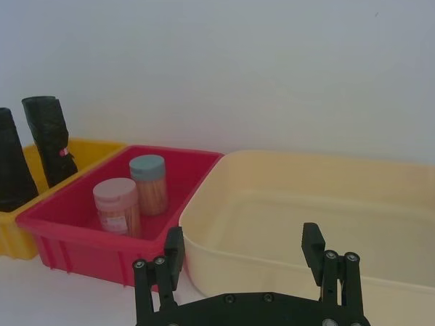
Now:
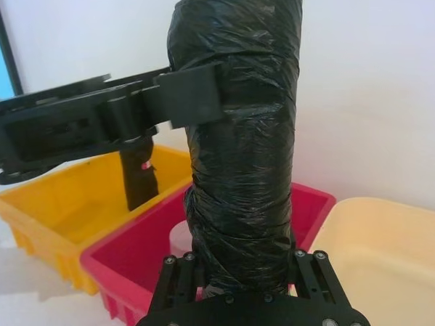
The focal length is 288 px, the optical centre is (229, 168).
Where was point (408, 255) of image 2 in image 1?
[279, 189]
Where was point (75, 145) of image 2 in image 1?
moved
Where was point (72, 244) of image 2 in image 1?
[4, 213]
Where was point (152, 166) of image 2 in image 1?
[69, 153]
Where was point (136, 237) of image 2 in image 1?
[63, 204]
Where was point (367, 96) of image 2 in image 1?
[236, 77]
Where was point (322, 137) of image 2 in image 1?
[211, 113]
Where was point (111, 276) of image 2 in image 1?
[48, 225]
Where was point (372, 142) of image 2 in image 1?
[245, 112]
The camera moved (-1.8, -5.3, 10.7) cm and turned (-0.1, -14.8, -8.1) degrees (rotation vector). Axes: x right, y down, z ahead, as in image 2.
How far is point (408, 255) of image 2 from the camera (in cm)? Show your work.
Match in image 1: (279, 189)
Lens distortion: small
Corrected for the turn = (279, 189) rotated by (0.1, 14.8, 8.1) degrees = (357, 203)
Shift in y = 203 - 255 = -52 px
Pixels from centre = 203 - 168 = 35 px
Depth = (focal length * move down - pixels from centre * move ahead) / shift = (288 * (-5.3) - 35 * 10.7) / (-52) = (-1526.4 - 374.5) / (-52) = -1900.9 / (-52) = 36.6 cm
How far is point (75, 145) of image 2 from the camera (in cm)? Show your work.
Match in image 1: it moved, so can't triangulate
Depth by eye ~ 8.5 cm
